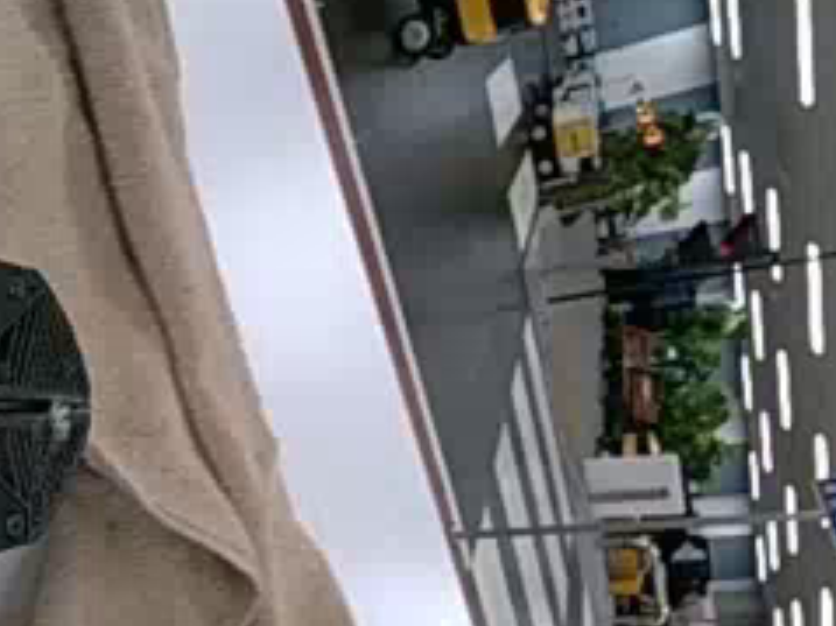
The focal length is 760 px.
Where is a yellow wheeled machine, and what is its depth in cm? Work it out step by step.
Position in the image: (463, 26)
Endpoints: (397, 24), (540, 24)
Apparent size = 540 - 397 = 143 px
Physical size ~ 70.0 cm
Distance = focal length * physical size / apparent size = 760 * 70.0 / 143 = 372.0 cm
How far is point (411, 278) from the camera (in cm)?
364.1
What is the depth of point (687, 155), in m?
8.604
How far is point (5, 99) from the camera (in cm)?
26.1
